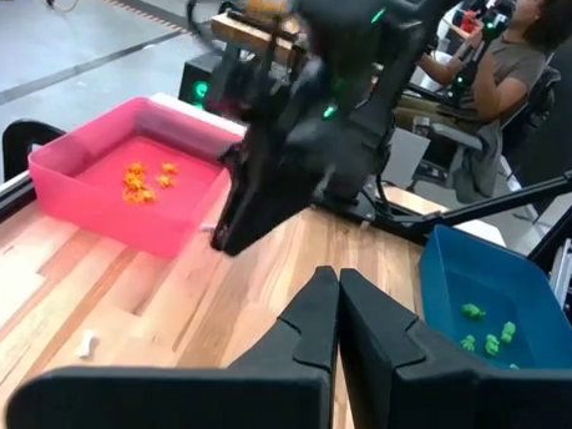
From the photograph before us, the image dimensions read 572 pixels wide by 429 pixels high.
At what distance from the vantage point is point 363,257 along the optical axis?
60.9 centimetres

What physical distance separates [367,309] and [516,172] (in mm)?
4003

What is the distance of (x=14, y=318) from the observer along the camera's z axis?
36.6cm

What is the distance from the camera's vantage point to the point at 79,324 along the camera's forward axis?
38.1cm

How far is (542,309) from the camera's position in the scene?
56.4cm

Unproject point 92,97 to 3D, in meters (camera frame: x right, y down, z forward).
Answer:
(-1.221, -0.737, 2.609)

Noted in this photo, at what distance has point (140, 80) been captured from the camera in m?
3.04

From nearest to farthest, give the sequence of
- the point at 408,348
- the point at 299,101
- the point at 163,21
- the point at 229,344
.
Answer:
the point at 408,348
the point at 299,101
the point at 229,344
the point at 163,21

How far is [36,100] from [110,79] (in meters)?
0.64

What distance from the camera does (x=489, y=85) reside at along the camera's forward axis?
1618 mm

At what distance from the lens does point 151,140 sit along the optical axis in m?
0.67

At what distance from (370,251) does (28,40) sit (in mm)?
3329

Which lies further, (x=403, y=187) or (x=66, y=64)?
(x=66, y=64)

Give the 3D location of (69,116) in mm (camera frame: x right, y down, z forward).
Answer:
(-1229, -555, 2342)

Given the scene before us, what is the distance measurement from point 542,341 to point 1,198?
705 millimetres

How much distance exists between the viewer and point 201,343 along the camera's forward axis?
1.325 feet

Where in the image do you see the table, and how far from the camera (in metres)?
[183, 309], 0.431 metres

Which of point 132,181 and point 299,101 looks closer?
point 299,101
